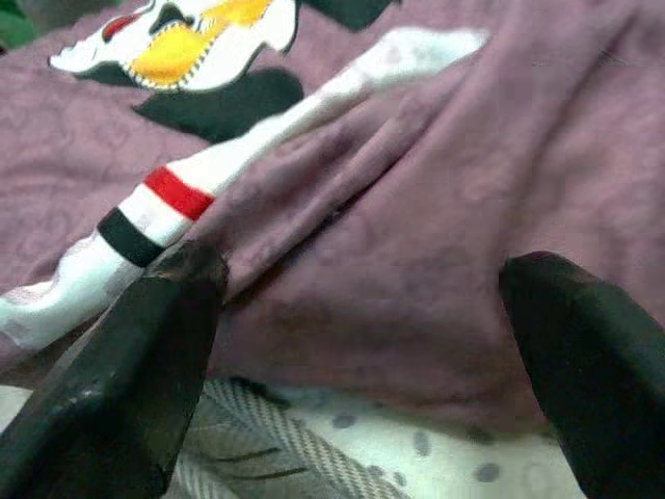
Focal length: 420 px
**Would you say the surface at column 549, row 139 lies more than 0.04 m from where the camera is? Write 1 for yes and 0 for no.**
1

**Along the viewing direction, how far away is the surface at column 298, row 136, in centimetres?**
Close to 10.4 cm.

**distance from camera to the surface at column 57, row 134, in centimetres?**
Roughly 17.0 cm from the viewpoint.

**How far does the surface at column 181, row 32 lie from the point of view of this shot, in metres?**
Around 0.291 m.

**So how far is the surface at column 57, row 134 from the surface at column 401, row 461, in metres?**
~0.178 m

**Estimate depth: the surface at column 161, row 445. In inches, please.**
I'd estimate 2.6 in.

